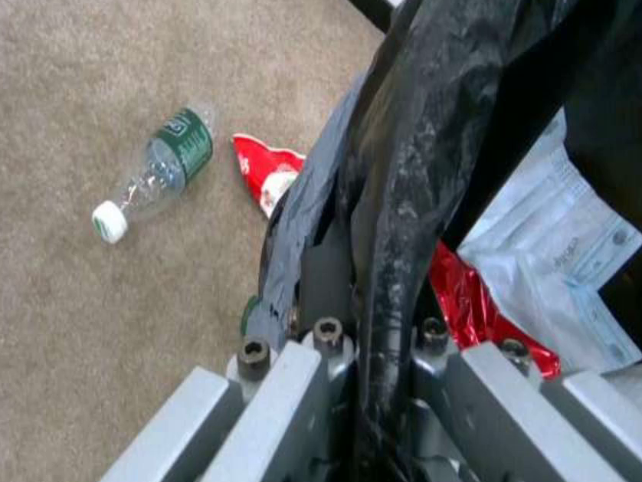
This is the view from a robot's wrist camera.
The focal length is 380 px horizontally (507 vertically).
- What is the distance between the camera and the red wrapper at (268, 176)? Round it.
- About 52 cm.
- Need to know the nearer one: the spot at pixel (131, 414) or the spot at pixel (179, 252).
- The spot at pixel (131, 414).
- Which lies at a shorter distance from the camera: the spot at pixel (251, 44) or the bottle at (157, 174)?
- The bottle at (157, 174).
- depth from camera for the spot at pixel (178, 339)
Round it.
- About 43 cm.
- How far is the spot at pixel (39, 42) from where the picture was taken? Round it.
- About 44 cm.
